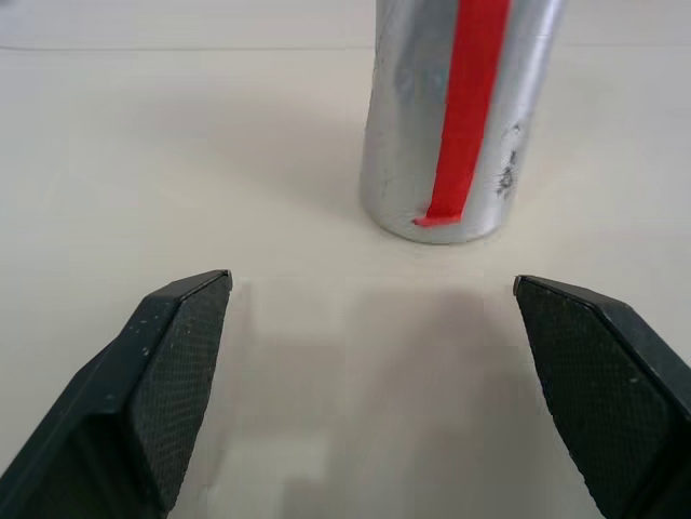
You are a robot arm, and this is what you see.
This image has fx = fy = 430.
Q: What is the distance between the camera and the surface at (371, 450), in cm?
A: ~9.2 cm
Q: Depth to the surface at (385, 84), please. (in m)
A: ~0.108 m
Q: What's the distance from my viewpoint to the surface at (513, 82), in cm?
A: ~9.8 cm
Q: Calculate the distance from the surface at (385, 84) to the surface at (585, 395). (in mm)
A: ~82 mm
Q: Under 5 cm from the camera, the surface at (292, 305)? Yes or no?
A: no
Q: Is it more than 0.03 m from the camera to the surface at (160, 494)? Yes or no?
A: yes
